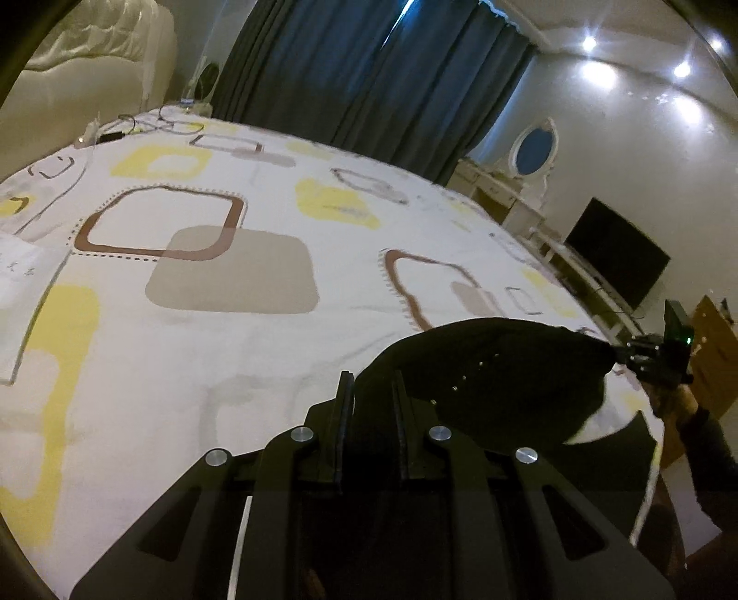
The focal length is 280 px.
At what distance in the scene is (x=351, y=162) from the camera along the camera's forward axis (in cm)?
106.9

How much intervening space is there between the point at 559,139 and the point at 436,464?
127.16 inches

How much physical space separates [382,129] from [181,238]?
9.329ft

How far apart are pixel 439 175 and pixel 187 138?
116.51 inches

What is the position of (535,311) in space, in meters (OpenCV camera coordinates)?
(0.409, 0.009, 0.622)

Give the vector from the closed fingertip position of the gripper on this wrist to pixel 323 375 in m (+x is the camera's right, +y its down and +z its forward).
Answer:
(-0.042, 0.025, 0.111)

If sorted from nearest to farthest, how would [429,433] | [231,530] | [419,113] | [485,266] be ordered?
[231,530] < [429,433] < [485,266] < [419,113]

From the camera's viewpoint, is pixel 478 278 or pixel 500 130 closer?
pixel 478 278

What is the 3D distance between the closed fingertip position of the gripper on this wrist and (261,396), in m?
0.116

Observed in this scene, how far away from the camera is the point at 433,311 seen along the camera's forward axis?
1.331ft

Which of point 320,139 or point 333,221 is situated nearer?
point 333,221

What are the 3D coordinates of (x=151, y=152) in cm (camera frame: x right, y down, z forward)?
(-53.2, -37.8, 44.8)

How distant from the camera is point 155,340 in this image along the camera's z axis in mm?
186

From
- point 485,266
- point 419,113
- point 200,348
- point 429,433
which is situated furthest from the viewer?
point 419,113

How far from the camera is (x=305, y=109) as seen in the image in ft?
7.089

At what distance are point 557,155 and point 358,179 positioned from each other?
2.506m

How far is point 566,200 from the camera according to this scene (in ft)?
6.662

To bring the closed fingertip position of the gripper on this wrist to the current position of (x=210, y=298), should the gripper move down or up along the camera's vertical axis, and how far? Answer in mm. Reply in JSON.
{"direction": "up", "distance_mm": 44}

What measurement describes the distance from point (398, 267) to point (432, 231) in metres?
0.308

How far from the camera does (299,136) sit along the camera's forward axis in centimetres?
232.4

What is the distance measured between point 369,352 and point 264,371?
0.363 ft

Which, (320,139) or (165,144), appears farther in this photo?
(320,139)

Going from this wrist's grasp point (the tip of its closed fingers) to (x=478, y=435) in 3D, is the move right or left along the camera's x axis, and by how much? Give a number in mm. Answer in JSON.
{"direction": "right", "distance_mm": 90}

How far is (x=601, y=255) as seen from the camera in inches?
62.01

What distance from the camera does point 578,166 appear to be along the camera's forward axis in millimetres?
1866

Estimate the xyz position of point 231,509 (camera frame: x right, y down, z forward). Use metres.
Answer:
(-0.036, 0.052, 0.052)

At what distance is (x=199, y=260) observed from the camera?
279mm
